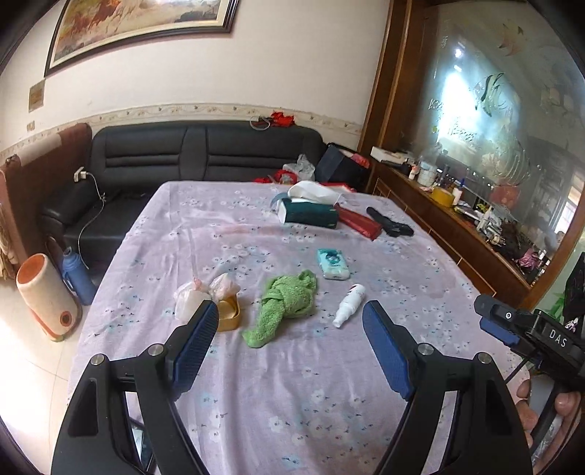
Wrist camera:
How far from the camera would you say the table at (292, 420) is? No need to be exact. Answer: 21 cm
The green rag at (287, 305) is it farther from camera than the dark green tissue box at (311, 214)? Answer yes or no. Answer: no
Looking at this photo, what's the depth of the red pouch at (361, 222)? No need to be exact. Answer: 63 cm
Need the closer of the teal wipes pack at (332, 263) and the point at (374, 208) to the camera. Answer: the teal wipes pack at (332, 263)
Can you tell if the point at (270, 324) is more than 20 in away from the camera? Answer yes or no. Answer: no
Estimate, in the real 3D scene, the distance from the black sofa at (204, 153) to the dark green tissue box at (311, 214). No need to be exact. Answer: 112 cm
